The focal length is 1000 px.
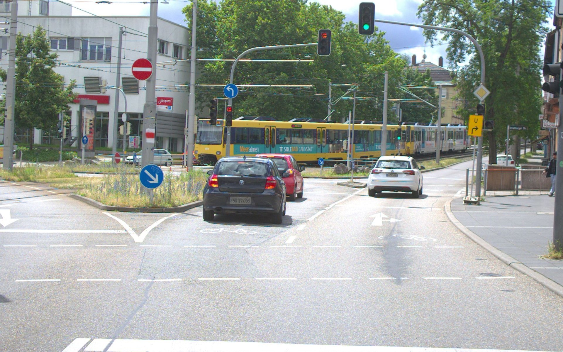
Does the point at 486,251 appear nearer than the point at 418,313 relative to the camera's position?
No

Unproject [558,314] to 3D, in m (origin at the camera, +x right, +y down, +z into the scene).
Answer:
(2.80, 1.42, 10.08)

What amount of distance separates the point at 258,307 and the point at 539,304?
304 centimetres

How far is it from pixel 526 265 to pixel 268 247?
4255mm

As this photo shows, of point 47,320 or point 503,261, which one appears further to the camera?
point 503,261

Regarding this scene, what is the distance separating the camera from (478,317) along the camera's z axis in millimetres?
9722

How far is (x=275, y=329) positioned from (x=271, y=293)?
2297 millimetres

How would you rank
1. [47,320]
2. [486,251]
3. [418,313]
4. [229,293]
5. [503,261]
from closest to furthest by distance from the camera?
1. [47,320]
2. [418,313]
3. [229,293]
4. [503,261]
5. [486,251]

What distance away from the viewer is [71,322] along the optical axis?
886 centimetres

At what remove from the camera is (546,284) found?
39.9ft

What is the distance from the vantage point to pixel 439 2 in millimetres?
59219

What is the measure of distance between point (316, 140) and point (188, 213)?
5652 centimetres

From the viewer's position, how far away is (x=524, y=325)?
30.7ft

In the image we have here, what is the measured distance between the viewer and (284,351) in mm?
7777

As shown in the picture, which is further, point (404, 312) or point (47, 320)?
point (404, 312)

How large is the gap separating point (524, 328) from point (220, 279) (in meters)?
4.07

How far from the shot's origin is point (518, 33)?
57.6 metres

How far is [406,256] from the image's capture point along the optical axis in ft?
50.3

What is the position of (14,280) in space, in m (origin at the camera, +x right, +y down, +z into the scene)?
(-3.05, 1.23, 11.58)

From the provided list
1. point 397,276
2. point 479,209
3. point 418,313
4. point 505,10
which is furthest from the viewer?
point 505,10

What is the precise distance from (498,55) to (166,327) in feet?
165

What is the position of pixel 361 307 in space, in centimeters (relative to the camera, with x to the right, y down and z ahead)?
(83, 137, 1020)

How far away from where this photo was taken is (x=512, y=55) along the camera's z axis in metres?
58.1
